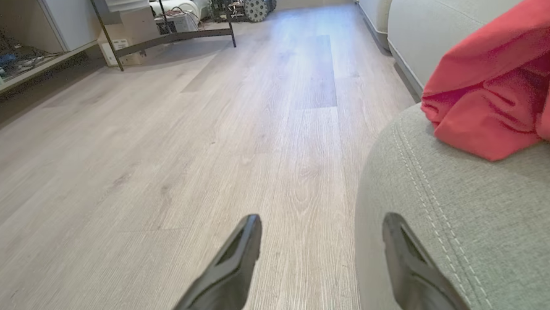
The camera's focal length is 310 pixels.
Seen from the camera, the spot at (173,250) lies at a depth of 27 in.
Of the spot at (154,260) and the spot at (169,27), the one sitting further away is the spot at (169,27).
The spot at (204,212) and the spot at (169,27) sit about 82 in from each other.
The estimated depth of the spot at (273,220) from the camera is 28 in.
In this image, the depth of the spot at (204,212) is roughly 31 in.
